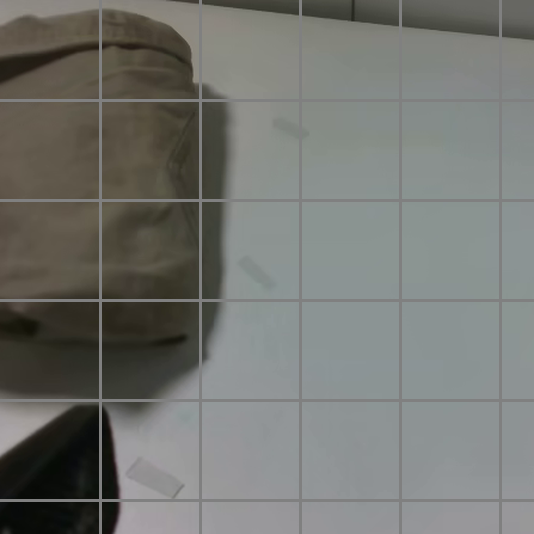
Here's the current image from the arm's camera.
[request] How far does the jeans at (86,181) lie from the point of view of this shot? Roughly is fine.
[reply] About 417 millimetres.
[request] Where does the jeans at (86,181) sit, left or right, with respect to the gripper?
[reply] Left.
